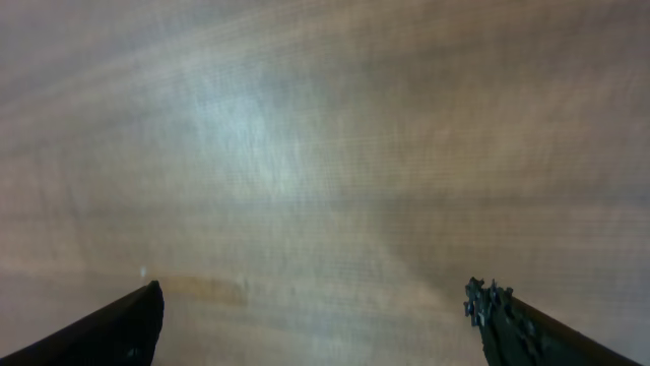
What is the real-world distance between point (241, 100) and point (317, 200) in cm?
6.8

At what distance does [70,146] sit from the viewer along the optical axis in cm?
24.0

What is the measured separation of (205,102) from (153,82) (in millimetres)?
42

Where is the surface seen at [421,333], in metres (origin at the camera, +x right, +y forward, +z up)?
(0.047, 0.152, -0.071)

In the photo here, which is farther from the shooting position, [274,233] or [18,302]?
[18,302]

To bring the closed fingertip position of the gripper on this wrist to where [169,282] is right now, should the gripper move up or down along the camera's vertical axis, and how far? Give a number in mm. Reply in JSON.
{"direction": "down", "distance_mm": 31}

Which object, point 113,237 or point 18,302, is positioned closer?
point 113,237

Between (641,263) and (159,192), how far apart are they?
23.7 cm

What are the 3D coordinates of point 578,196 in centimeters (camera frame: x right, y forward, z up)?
(9.6, 12.2, -0.6)

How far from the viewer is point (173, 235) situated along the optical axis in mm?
209

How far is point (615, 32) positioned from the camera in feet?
0.367

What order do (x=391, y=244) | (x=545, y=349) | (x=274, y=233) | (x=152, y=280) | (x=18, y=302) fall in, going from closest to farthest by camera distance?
(x=545, y=349)
(x=391, y=244)
(x=274, y=233)
(x=152, y=280)
(x=18, y=302)

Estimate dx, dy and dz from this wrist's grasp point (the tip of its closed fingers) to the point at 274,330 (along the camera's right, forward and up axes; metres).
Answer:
(-0.027, 0.091, -0.050)

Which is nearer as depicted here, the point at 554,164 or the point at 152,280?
the point at 554,164

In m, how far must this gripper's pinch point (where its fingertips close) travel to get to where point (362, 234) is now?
0.067

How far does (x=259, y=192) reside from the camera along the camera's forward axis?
17.8cm

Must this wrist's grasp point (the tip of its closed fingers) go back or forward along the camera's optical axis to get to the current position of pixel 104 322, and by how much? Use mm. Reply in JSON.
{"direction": "back", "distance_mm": 24}

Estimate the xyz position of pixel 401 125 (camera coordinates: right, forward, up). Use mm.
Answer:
(35, 144, 25)

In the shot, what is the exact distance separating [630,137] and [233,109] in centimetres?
17.0

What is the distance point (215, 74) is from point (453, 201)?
13.9 centimetres

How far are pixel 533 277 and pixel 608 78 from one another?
0.255ft

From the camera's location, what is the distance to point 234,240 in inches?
7.46

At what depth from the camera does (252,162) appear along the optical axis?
17.8 cm

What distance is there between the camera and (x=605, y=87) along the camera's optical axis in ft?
0.377

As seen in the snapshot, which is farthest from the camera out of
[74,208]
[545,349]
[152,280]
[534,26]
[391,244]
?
[74,208]

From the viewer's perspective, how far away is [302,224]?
0.559 feet

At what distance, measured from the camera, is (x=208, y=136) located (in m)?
0.188
